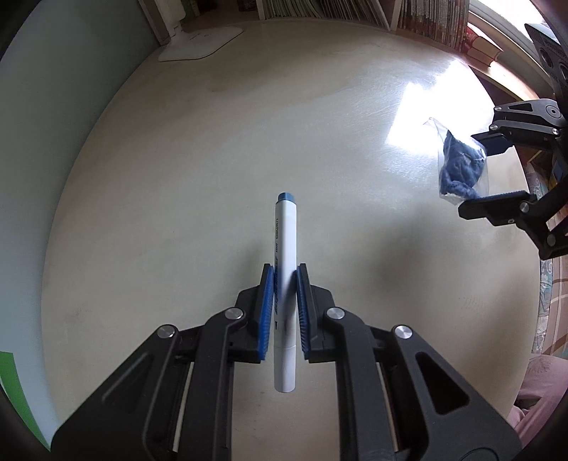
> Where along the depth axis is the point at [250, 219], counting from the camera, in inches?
6.5in.
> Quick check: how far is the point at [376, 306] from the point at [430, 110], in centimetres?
Estimated: 22.2cm.
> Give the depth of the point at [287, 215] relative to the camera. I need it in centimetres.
12.7cm, roughly.
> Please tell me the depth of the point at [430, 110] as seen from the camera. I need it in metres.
The depth is 0.188m.
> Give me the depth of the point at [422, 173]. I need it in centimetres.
Somewhere near 16.5cm.
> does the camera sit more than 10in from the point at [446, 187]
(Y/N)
N
